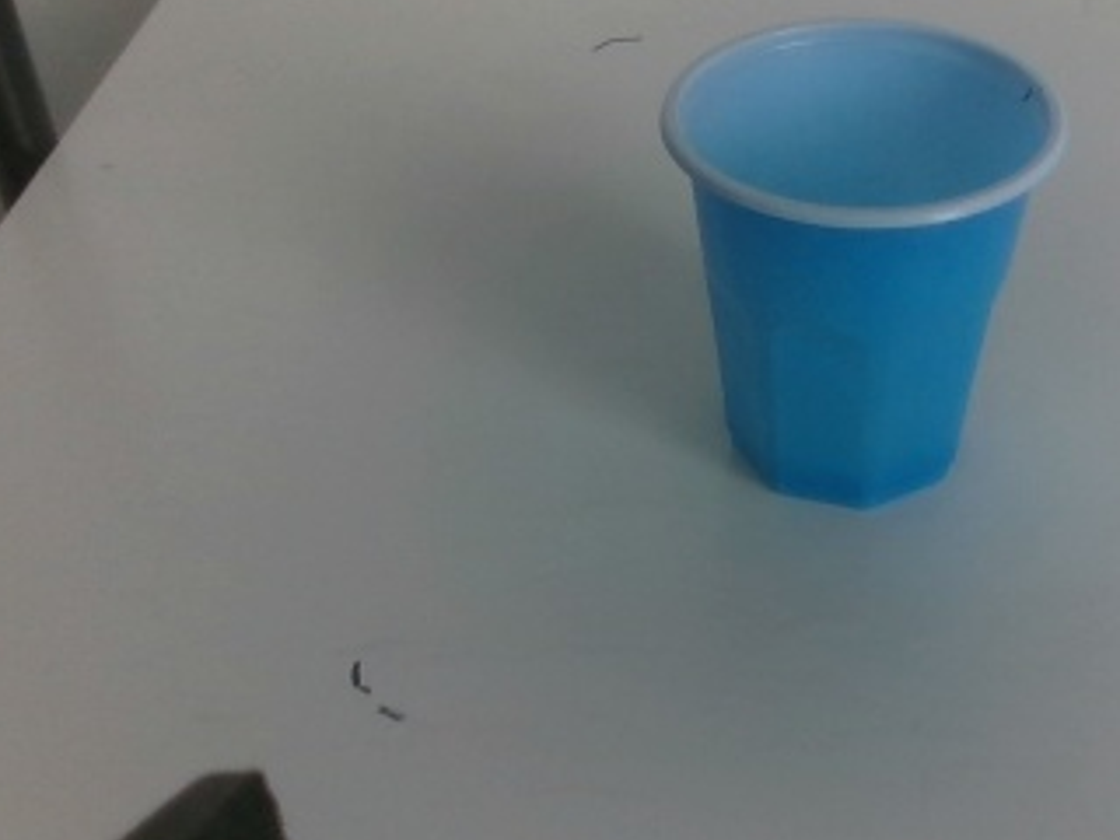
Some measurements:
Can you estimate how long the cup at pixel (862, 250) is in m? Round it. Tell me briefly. 0.09 meters.
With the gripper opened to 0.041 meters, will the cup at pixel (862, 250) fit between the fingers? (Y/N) N.
